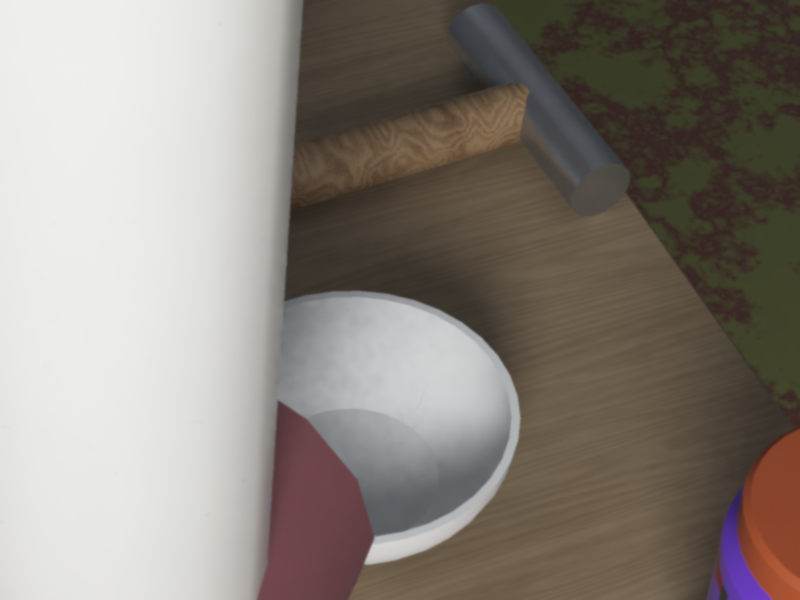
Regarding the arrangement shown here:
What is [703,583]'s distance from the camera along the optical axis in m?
0.701

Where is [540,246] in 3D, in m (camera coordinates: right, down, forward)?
(0.055, -0.021, 0.812)

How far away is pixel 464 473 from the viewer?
2.355ft

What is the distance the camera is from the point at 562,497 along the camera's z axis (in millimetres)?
725

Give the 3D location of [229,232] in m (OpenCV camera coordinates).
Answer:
(-0.031, -0.012, 0.382)

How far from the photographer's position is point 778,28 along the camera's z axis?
2414mm

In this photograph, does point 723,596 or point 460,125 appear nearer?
point 723,596

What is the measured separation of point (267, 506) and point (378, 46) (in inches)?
17.53

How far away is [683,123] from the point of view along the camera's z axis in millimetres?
2291

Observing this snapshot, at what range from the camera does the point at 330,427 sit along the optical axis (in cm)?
73.9

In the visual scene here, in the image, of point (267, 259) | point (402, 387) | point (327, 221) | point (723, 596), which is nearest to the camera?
point (267, 259)

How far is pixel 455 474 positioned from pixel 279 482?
0.215 meters

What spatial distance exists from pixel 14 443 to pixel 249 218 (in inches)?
2.77

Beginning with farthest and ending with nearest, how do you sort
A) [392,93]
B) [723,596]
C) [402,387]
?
[392,93] → [402,387] → [723,596]

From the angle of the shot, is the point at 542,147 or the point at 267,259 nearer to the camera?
the point at 267,259

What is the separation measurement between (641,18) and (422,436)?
1.746 meters

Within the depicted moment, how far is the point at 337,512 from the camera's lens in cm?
52.5

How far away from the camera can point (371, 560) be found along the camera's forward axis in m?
0.671

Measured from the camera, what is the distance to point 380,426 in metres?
0.740

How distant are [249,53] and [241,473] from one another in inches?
4.70

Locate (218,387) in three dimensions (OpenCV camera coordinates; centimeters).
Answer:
(-3.6, 1.7, 41.2)

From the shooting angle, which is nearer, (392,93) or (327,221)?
(327,221)

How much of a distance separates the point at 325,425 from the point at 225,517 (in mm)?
292
